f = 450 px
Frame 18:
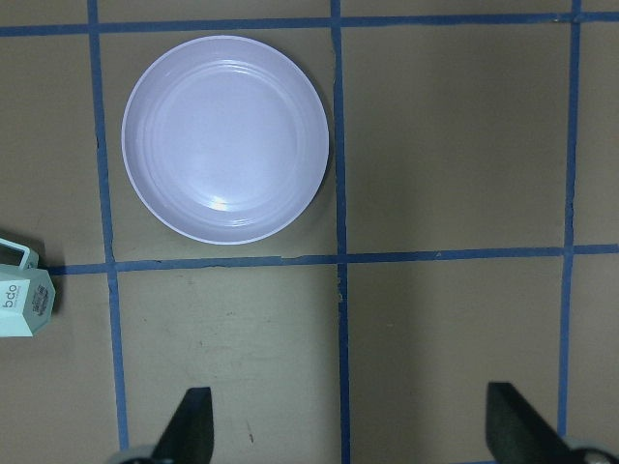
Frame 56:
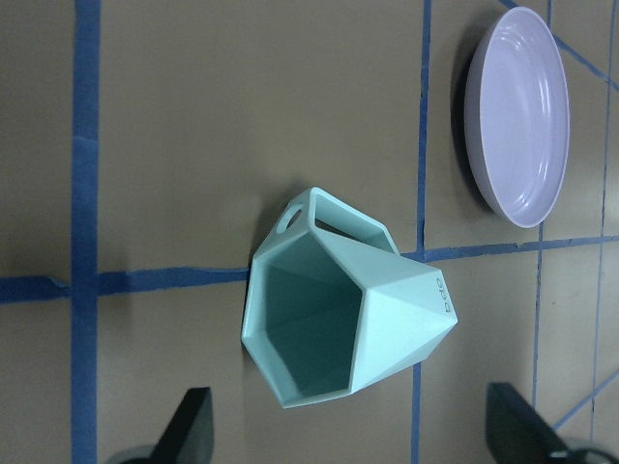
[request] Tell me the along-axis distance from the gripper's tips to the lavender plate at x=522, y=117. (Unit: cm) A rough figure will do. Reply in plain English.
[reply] Roughly 31 cm ahead of the tips.
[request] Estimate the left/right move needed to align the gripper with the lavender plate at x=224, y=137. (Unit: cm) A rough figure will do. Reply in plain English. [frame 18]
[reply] Should be 10 cm left.
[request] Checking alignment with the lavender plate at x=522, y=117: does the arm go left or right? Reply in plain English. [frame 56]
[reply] Confirmed: right.
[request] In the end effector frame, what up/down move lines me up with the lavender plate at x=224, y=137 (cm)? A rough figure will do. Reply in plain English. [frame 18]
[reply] Moving 12 cm up aligns it.
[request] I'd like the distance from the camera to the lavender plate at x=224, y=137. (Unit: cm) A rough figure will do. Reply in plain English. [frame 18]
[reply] Estimated at 45 cm.
